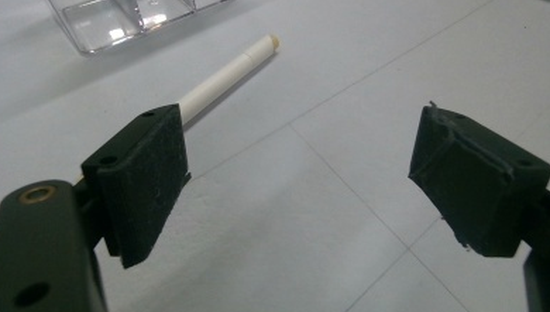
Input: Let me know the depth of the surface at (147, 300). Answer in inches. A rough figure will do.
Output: 5 inches
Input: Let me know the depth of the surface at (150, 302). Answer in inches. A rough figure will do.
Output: 5 inches
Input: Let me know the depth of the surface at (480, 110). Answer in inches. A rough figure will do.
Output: 8 inches
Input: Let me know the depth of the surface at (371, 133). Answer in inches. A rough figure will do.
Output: 7 inches
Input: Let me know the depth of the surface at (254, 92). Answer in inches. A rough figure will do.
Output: 8 inches
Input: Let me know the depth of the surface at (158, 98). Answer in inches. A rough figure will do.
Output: 7 inches
